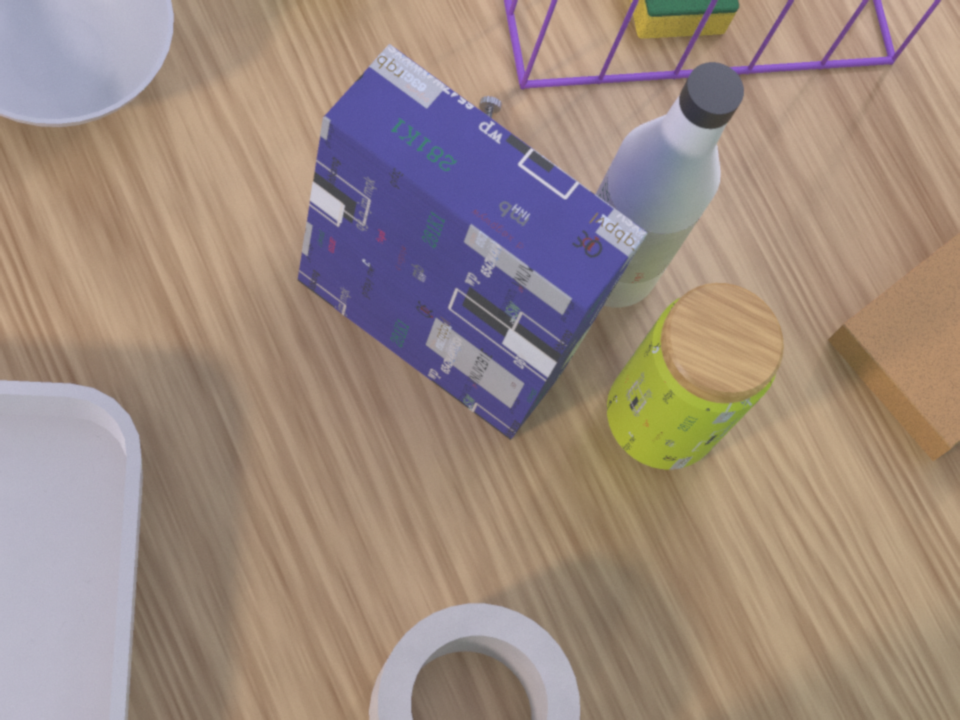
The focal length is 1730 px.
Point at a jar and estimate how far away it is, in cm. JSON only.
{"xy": [695, 375], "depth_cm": 93.3}
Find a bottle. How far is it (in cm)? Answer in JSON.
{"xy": [670, 174], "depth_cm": 94.0}
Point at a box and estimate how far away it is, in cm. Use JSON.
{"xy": [457, 241], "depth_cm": 88.0}
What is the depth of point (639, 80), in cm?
114.7
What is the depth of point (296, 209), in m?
1.080
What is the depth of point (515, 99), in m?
1.131
